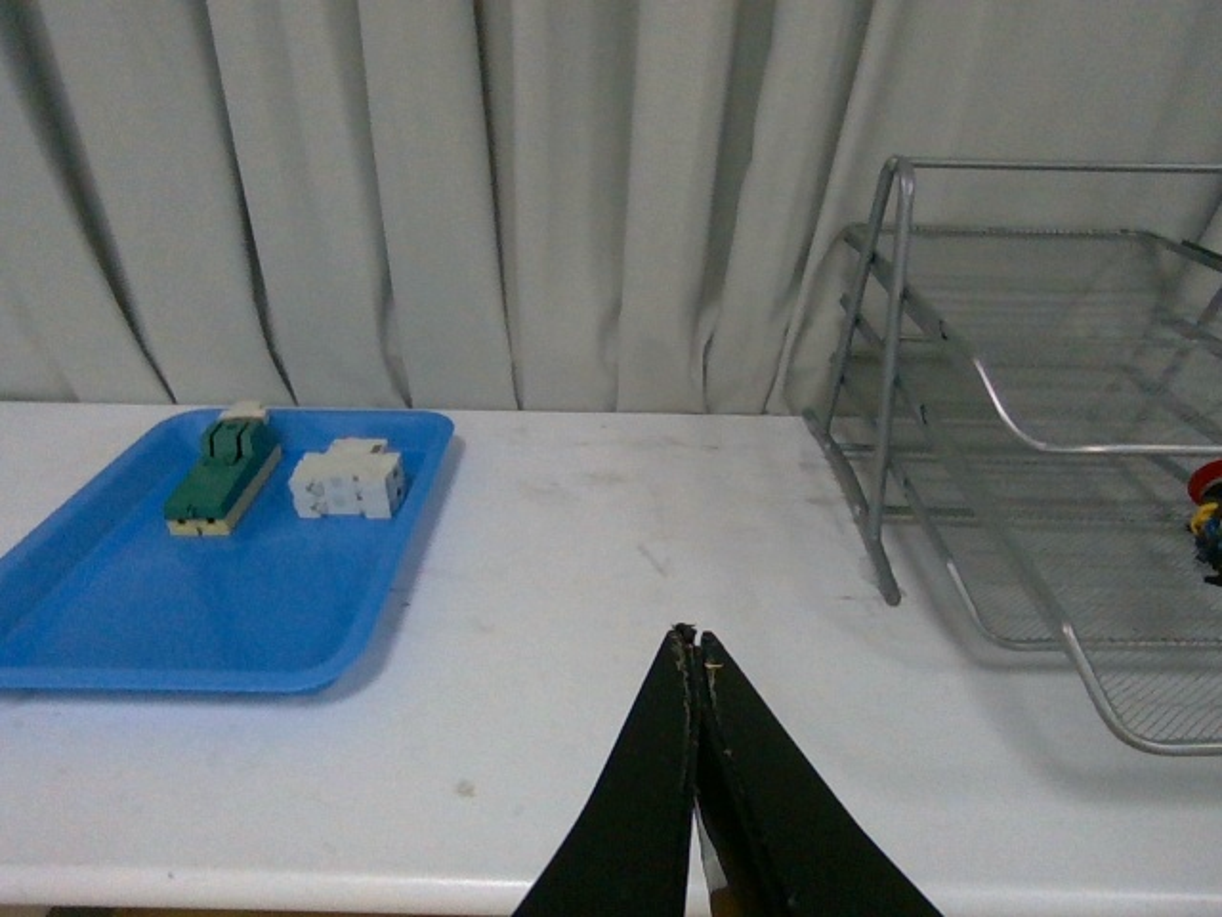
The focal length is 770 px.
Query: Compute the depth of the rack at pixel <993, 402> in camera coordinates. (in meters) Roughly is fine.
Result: 0.39 m
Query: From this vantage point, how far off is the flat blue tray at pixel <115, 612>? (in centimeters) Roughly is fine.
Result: 50 cm
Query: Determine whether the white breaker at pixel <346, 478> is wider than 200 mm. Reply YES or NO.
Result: NO
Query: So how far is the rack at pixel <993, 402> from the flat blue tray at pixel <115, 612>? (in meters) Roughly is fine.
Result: 0.55 m
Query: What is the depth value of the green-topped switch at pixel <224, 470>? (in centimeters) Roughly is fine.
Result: 59 cm
